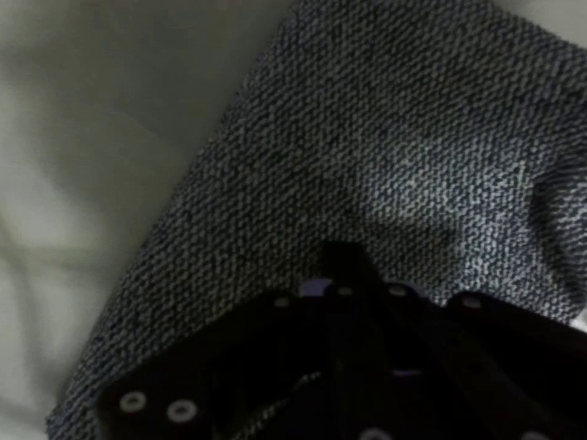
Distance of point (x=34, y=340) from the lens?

182 mm

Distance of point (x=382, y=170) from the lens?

194 mm

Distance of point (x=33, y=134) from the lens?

184 mm

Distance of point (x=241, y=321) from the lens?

111 mm

